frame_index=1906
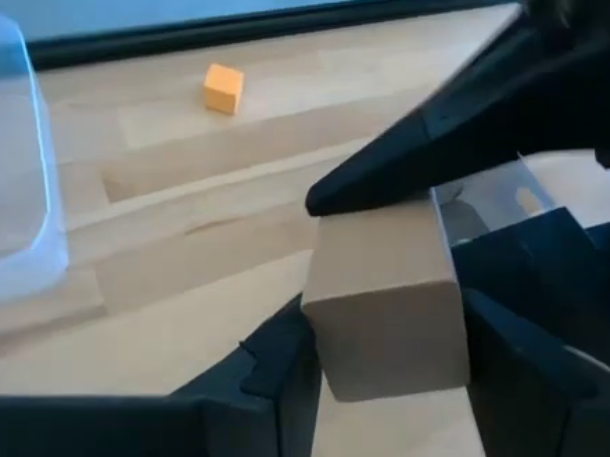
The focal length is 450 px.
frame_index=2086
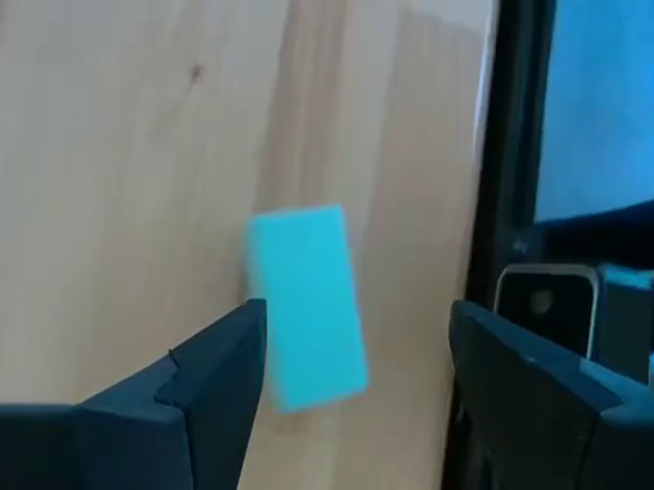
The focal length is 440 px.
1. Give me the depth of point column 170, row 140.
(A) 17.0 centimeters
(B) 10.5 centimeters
A
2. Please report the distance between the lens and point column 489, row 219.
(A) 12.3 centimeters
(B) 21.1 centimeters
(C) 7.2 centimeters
B
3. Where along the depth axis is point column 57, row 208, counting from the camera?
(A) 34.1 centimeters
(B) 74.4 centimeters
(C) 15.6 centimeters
C
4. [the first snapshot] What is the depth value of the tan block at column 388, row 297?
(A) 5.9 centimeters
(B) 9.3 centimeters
B
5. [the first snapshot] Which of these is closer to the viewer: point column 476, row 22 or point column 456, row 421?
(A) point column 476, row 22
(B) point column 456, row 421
B
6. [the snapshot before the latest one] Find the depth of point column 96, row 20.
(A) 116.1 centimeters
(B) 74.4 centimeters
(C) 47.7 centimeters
C
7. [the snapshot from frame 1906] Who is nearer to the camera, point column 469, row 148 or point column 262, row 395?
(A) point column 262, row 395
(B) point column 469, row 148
A
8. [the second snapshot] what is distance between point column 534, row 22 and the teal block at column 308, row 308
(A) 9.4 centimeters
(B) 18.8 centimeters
B
